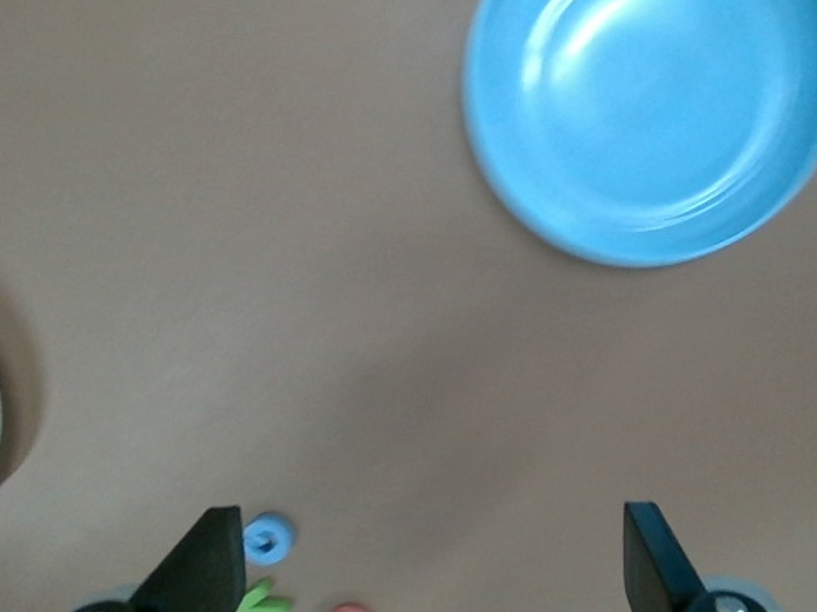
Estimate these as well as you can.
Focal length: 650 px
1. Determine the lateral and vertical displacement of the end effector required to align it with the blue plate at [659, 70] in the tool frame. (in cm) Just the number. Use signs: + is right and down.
[11.4, -15.2]
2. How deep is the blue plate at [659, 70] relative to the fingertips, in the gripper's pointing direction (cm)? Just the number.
20.8
